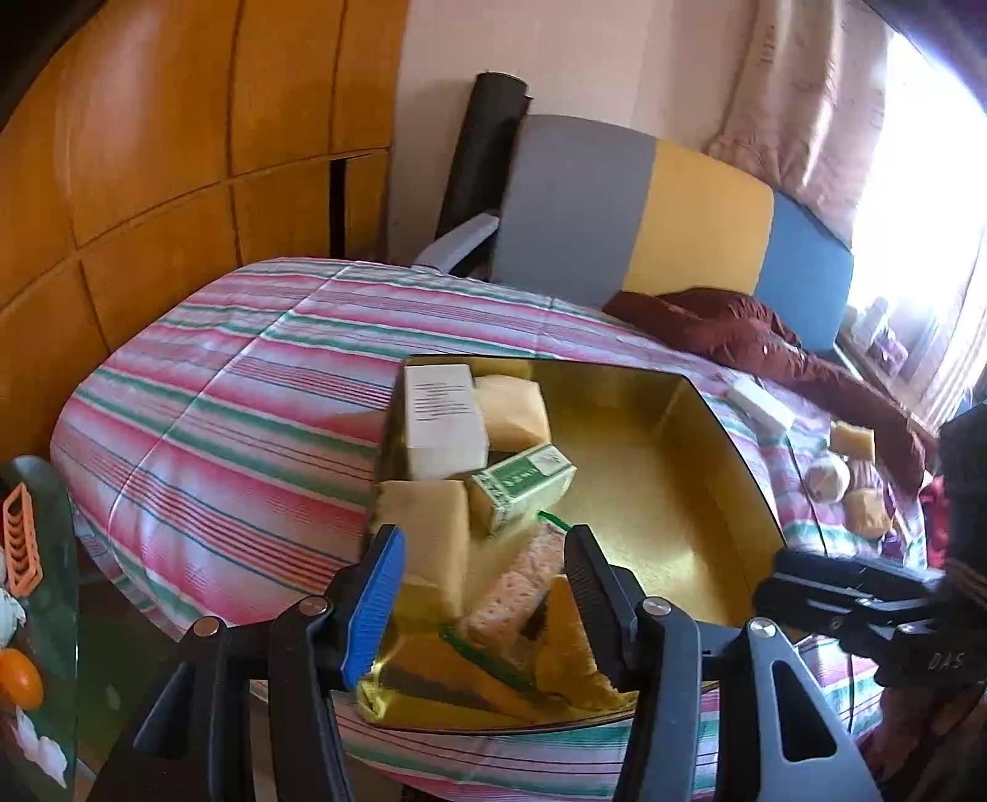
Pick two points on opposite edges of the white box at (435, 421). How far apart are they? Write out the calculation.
Physical size ≈ 5.3 cm
Opposite edges: (404, 424), (483, 418)
Size in the image = √((483 - 404)² + (424 - 418)²) = 79 px
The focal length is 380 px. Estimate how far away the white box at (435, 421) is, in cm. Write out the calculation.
Depth = focal length × physical size / size in the image = 380 × 5.3 / 79 = 25.5 cm
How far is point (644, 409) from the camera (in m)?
0.37
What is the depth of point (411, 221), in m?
1.29
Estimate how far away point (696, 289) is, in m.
0.61
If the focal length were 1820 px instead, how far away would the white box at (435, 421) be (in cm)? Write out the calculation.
Depth = focal length × physical size / size in the image = 1820 × 5.3 / 79 = 122.1 cm
